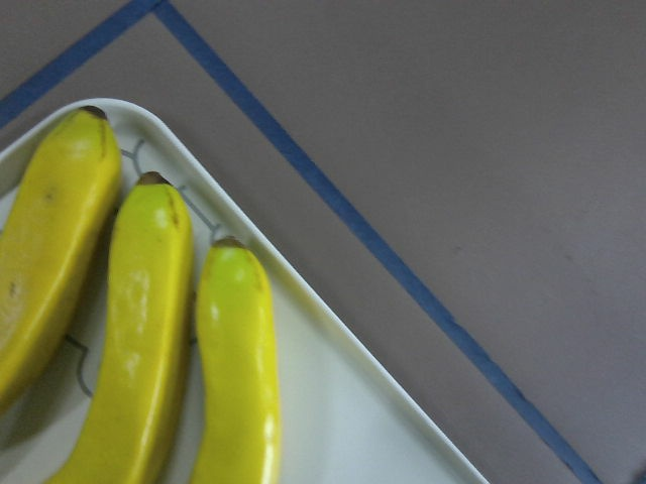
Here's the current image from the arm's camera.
### Which has the larger distance to the camera, the point at 314,334 or the point at 177,220?
The point at 314,334.

### Tell me which of the point at 304,195 and the point at 213,409 sits nearer to the lens.
The point at 213,409.

### I want to know how far the point at 571,157 is from the camera.
278 mm.

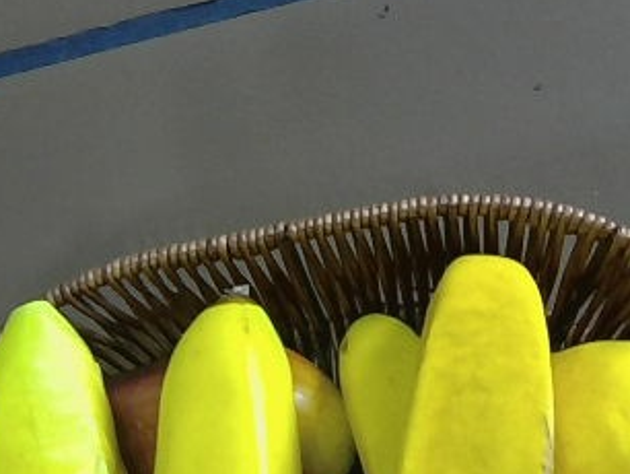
### Tell me which of the point at 443,442 and the point at 161,29 sits nearer to the lens.
The point at 443,442.

### I want to know how far the point at 167,149 is from the camera.
375 mm.

